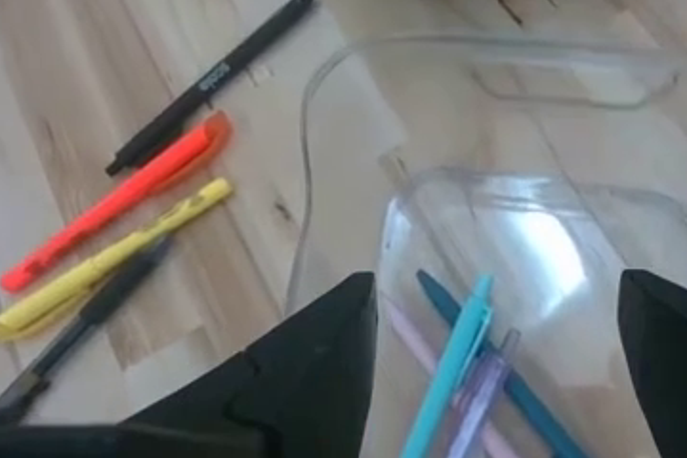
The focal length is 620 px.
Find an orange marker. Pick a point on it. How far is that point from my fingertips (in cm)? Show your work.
Where the fingertips would meet: at (498, 293), depth ~ 10.9 cm
Orange marker: at (117, 203), depth ~ 30.9 cm
Ahead = object depth - fingertip depth = 30.9 - 10.9 = 20.0 cm
Right of the fingertips ~ -17.1 cm
Down from the fingertips ~ -1.1 cm
Straight-line distance = sqrt(ahead**2 + right**2 + down**2) = sqrt(20.0**2 + (-17.1)**2 + (-1.1)**2) = 26.3 cm
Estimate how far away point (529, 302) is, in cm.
28.1
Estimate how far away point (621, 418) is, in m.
0.262
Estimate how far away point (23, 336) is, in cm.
29.9
